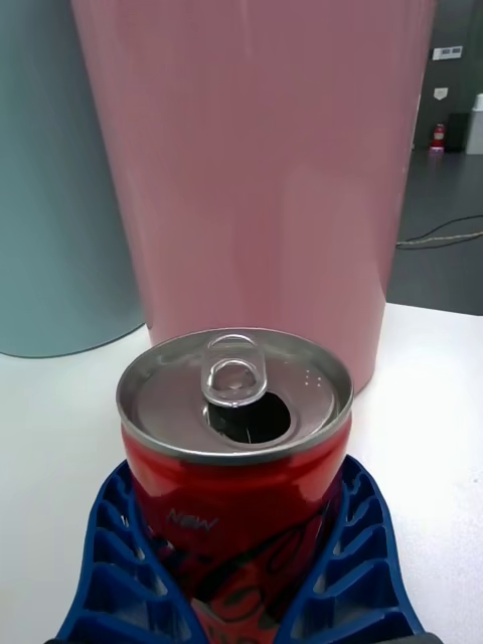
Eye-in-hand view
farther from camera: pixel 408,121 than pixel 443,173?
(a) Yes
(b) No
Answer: (b)
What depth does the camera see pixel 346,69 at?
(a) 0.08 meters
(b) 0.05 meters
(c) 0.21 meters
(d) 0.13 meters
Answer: (d)
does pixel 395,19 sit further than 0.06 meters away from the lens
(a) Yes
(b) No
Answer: (a)
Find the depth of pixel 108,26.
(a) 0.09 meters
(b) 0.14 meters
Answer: (b)
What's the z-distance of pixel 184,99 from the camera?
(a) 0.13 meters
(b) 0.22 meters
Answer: (a)
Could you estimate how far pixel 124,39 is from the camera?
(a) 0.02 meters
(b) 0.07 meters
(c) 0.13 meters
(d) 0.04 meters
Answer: (c)
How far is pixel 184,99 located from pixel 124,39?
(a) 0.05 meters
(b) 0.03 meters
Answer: (b)
